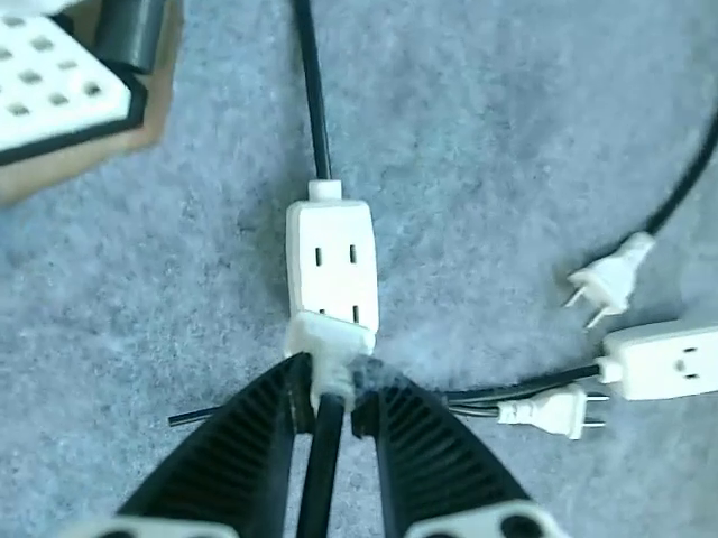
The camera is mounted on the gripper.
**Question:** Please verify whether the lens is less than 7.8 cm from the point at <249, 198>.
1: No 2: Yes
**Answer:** 1

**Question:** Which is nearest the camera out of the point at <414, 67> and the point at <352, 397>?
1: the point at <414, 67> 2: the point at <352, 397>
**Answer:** 2

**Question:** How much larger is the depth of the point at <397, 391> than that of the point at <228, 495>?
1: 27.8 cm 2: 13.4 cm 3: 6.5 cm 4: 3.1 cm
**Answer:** 4

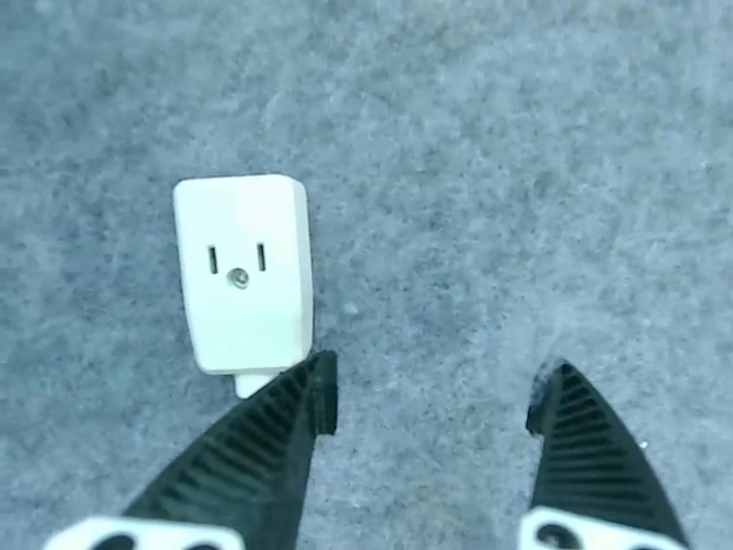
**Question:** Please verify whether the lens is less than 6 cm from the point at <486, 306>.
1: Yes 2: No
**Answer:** 2

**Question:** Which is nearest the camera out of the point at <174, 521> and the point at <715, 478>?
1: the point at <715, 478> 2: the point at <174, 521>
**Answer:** 2

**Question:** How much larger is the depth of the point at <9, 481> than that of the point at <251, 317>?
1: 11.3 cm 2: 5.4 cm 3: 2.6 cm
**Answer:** 3

